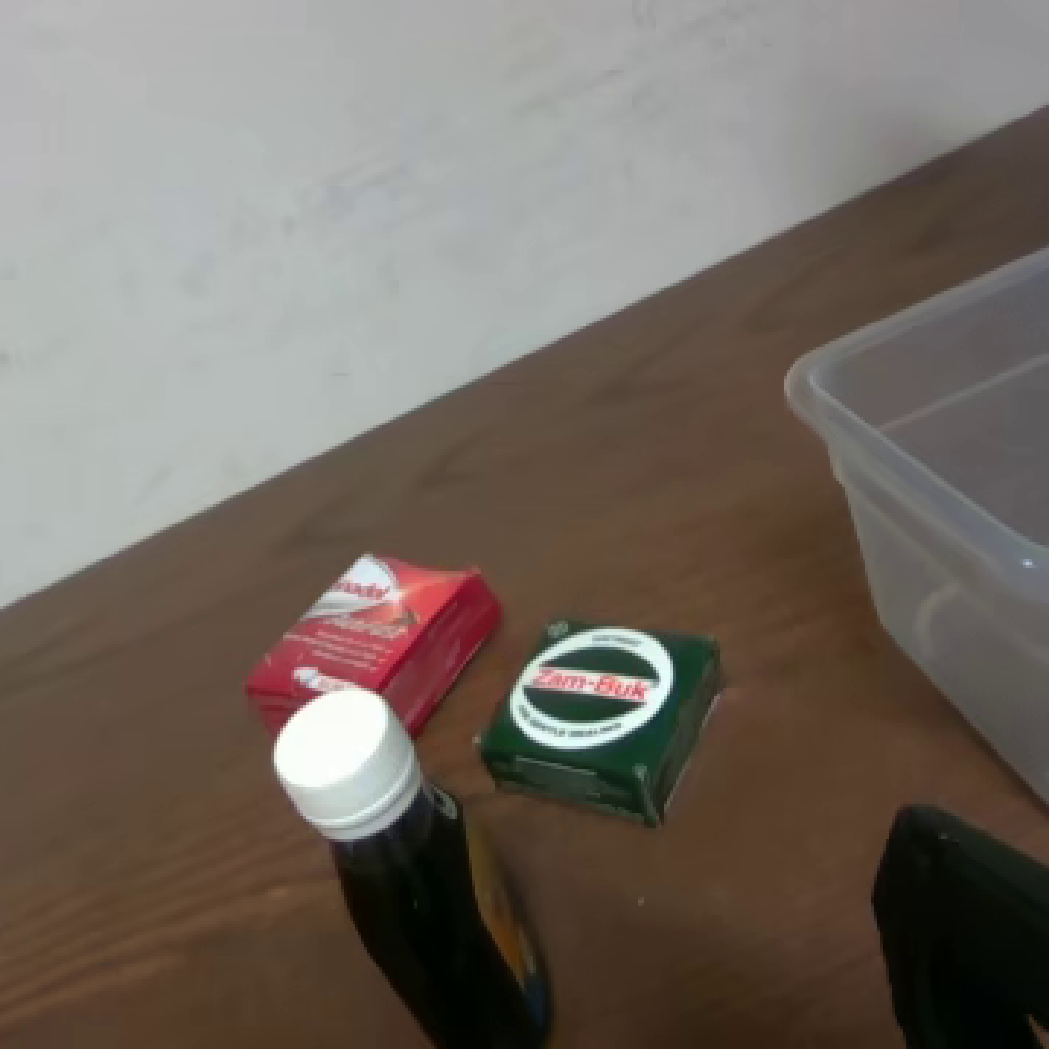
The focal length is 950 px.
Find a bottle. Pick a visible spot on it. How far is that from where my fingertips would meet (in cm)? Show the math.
Where the fingertips would meet: at (395, 861), depth ~ 9.5 cm
Bottle: at (435, 907), depth ~ 22.0 cm
Forward = object depth - fingertip depth = 22.0 - 9.5 = 12.5 cm
Right of the fingertips ~ 0.8 cm
Down from the fingertips ~ 5.5 cm
Straight-line distance = sqrt(forward**2 + right**2 + down**2) = sqrt(12.5**2 + 0.8**2 + 5.5**2) = 13.7 cm
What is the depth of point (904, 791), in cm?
27.4
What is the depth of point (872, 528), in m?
0.273
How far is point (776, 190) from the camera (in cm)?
61.6
